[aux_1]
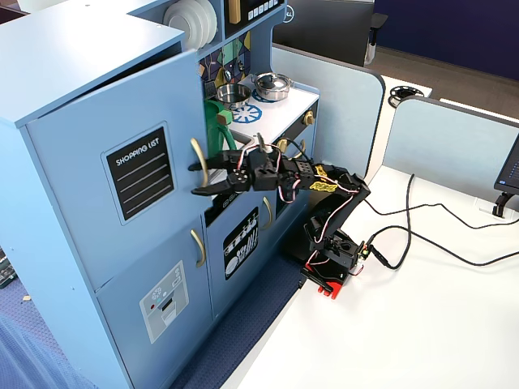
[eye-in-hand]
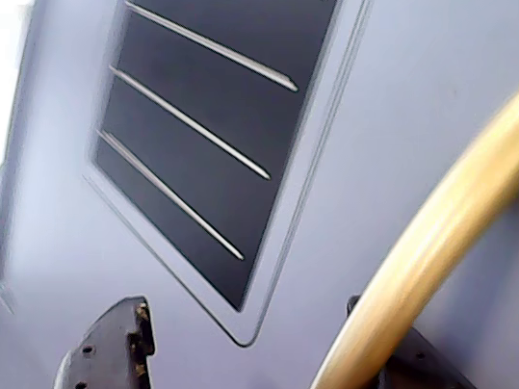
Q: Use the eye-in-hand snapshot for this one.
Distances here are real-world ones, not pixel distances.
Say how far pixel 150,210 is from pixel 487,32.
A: 14.1 cm
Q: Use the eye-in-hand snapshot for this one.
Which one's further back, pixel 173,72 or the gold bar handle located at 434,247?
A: pixel 173,72
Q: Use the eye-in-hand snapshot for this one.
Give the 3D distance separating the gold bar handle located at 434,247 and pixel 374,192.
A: 4.0 cm
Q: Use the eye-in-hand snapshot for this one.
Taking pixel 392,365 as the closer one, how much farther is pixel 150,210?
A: 11.1 cm
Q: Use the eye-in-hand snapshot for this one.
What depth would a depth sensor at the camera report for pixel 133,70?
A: 23.9 cm
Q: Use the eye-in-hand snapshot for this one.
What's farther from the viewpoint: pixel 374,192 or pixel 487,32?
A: pixel 374,192
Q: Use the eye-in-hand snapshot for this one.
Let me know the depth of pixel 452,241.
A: 11.1 cm
